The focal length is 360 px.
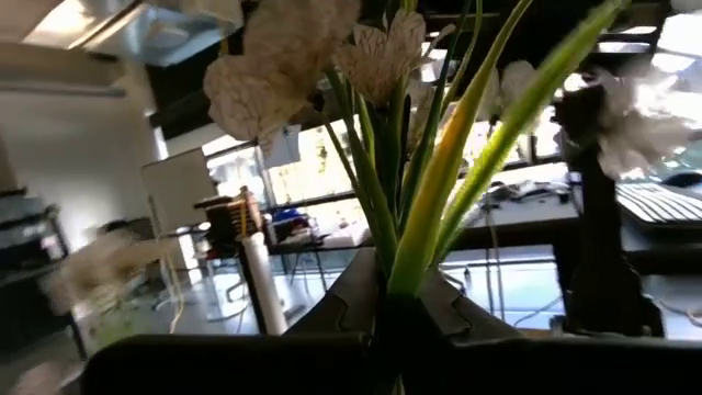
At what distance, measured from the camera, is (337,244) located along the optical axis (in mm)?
2079

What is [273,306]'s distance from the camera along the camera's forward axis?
2.148 m

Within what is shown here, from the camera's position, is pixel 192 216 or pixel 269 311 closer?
pixel 269 311

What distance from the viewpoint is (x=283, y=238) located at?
2.547 m

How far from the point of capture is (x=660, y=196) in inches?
36.65

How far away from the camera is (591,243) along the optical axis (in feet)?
1.425

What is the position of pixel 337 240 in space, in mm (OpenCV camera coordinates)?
(-100, 238, 2116)

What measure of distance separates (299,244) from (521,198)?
4.955 ft

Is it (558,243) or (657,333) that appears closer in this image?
(657,333)

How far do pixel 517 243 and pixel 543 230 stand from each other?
0.207ft

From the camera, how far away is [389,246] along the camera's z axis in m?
0.098

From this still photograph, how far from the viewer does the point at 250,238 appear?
6.824ft

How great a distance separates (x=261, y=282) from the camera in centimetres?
211.1

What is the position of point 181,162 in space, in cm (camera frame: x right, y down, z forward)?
(-182.9, -40.1, 374.5)

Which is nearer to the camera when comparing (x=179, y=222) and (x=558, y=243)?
(x=558, y=243)

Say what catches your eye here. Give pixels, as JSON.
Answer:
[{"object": "stems", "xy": [422, 237]}]

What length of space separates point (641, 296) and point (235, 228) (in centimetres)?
222.3

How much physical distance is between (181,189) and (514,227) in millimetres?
3712
